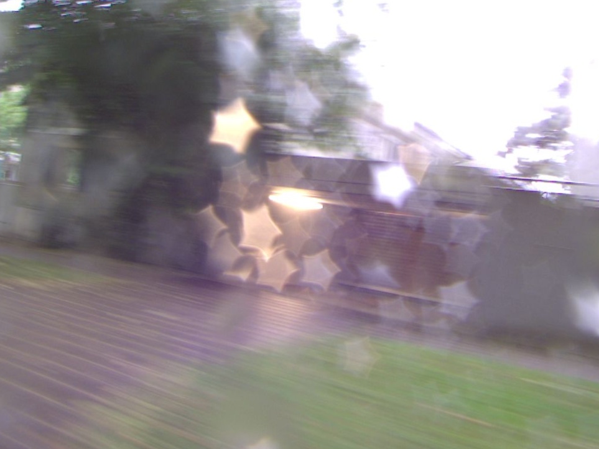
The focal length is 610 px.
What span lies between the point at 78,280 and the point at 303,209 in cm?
681

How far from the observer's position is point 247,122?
42.4 ft

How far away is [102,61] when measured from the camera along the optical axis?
15.2 metres

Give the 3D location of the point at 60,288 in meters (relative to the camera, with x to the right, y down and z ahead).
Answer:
(-3.65, 0.95, 9.63)

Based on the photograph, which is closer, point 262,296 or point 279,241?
point 262,296

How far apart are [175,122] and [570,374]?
38.3 feet

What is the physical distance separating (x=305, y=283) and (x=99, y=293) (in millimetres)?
7554

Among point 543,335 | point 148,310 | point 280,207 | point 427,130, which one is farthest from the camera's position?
point 427,130

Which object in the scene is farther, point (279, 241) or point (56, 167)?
point (56, 167)

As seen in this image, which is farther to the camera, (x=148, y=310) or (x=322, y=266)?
(x=322, y=266)

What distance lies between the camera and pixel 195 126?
1603 cm

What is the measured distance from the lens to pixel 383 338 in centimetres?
891

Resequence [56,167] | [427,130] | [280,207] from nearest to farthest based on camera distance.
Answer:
[280,207] < [56,167] < [427,130]

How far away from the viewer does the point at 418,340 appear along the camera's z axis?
901cm

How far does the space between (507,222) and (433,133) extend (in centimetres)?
2229

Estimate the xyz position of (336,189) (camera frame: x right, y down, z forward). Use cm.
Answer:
(73, -65, 1203)

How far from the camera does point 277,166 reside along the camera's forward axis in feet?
42.3

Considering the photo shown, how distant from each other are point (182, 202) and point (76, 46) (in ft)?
16.2

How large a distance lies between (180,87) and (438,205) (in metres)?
7.30

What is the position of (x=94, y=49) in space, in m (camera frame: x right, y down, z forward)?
(-5.92, -4.89, 18.23)

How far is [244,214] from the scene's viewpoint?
14.1 m

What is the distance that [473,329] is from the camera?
1025 centimetres

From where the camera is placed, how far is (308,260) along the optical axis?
1652cm
